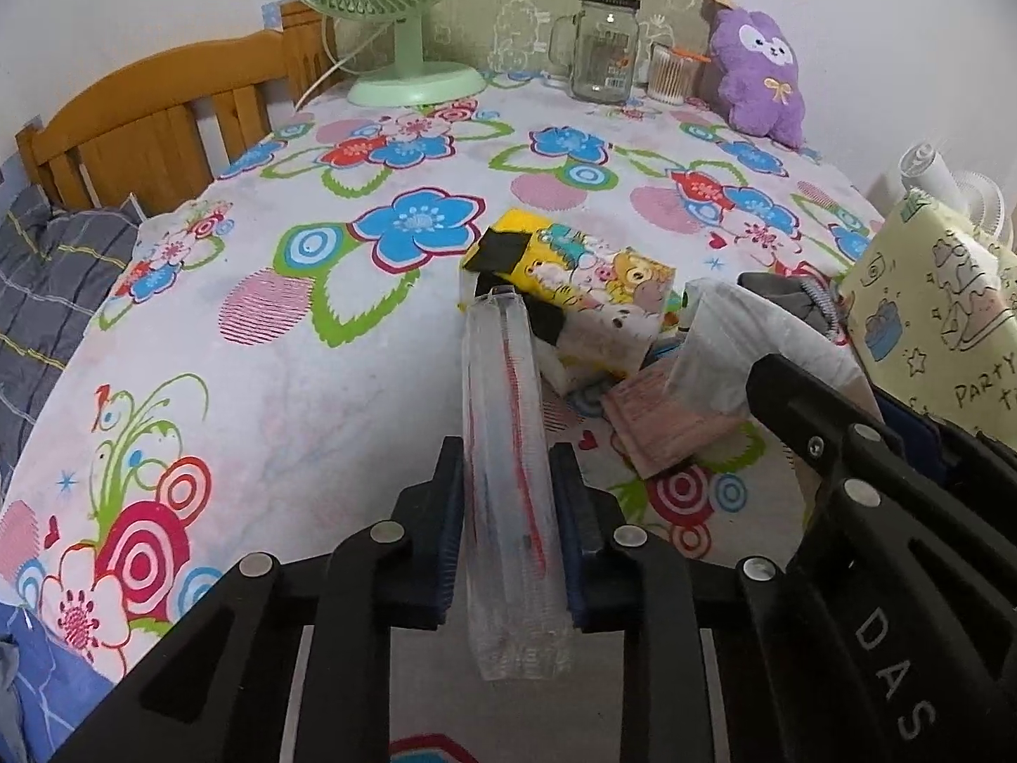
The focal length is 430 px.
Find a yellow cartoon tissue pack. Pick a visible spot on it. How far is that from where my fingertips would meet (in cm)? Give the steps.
Where the fingertips would meet: at (502, 453), depth ~ 13.1 cm
Yellow cartoon tissue pack: at (594, 297), depth ~ 14.4 cm
Ahead = object depth - fingertip depth = 14.4 - 13.1 = 1.3 cm
Right of the fingertips ~ 3.1 cm
Down from the fingertips ~ -4.9 cm
Straight-line distance = sqrt(ahead**2 + right**2 + down**2) = sqrt(1.3**2 + 3.1**2 + (-4.9)**2) = 5.9 cm
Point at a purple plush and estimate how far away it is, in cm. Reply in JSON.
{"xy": [758, 88], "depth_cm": 41.3}
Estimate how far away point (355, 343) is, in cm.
19.1
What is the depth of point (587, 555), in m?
0.070
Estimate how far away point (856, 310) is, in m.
0.195
